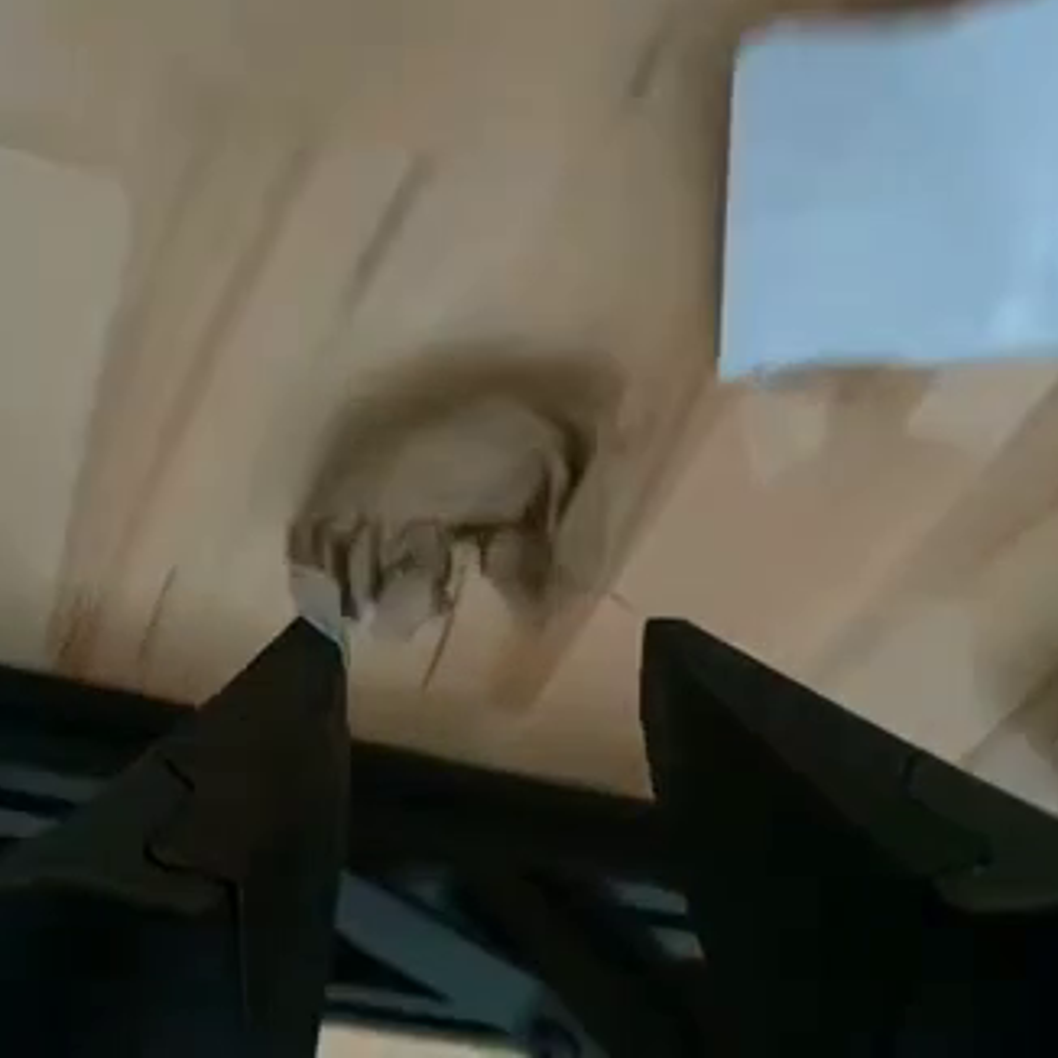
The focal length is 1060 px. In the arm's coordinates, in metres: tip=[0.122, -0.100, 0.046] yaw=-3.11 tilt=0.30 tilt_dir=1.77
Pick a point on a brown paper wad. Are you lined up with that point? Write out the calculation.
Brown paper wad: pixel (452, 501)
Where the gripper would land: (462, 398)
Offset right in the image ≈ -0.001 m
Offset up in the image ≈ -0.017 m
Image right, in the arm's axes = (cos(yaw), sin(yaw)) = (cos(-3.11), sin(-3.11)) = (-1.000, -0.032)
Image up, in the arm's axes = (-sin(yaw), cos(yaw)) = (0.032, -1.000)
Move = offset right × image right + offset up × image up = -0.001 × (-1.000, -0.032) + (-0.017) × (0.032, -1.000) = (0.000, 0.017) m
Target = tip + move = (0.122, -0.100) + (0.000, 0.017) = (0.122, -0.083) m
Length of the move = √(0.000² + 0.017²) = 0.017 m
Lined up (within 0.02 m)? 0.017 < 0.02, so yes
